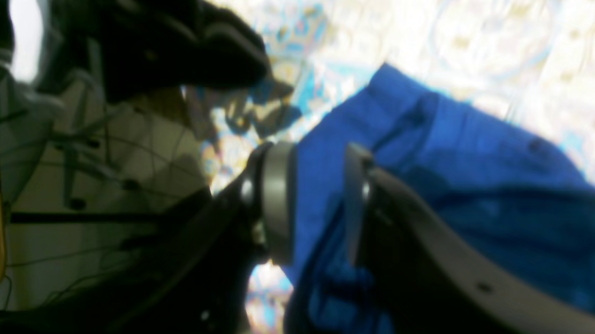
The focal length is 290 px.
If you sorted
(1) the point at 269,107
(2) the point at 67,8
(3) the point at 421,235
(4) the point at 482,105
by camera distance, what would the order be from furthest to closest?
(1) the point at 269,107 > (4) the point at 482,105 > (2) the point at 67,8 > (3) the point at 421,235

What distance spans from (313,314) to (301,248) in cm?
5.2

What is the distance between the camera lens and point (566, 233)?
175mm

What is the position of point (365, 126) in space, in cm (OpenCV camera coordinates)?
(5.7, -3.4, 24.3)

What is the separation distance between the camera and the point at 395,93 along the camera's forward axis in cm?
23.5

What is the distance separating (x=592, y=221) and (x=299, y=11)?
0.283 m

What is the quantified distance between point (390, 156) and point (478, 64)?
0.093 meters

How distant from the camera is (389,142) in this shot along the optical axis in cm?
23.3

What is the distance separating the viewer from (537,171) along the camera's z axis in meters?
0.186

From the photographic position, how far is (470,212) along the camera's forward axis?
0.201 metres

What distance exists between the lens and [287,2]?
0.294 metres

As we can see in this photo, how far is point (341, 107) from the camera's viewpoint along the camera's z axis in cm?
25.3

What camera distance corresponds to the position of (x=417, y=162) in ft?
0.730

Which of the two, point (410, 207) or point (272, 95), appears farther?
point (272, 95)

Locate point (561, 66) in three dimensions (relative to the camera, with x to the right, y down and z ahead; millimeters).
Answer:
(180, -69, 191)

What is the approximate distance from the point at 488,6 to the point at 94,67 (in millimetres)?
272

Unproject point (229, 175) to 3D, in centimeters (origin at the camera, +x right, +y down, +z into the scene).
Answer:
(-6.7, 0.8, 29.6)

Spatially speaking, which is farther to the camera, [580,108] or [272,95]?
[272,95]

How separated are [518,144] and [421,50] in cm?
10.2

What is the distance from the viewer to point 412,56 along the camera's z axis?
23.5 centimetres

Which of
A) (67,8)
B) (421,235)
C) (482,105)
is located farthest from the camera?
(482,105)

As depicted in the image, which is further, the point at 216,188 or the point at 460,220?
the point at 216,188

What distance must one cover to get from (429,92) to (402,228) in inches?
7.28
